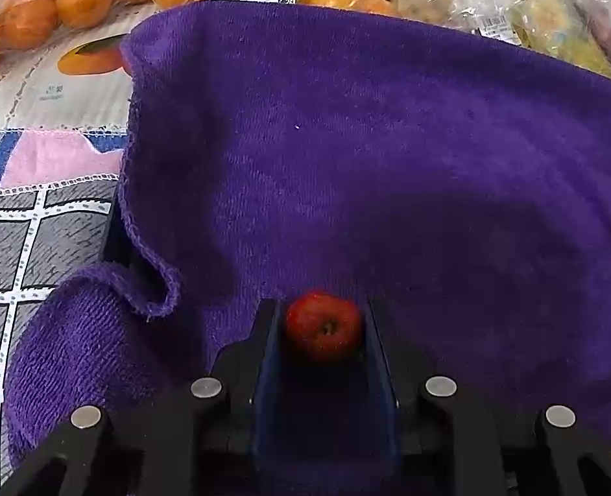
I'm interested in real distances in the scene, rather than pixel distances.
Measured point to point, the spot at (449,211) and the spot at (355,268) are 5 centimeters apart.
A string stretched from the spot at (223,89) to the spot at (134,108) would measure 7 centimeters.
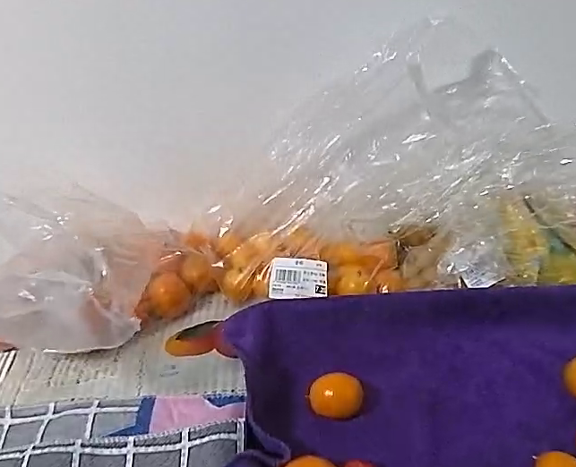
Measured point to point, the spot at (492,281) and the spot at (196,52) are 34 centimeters apart.
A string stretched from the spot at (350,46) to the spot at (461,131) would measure 13 centimeters.
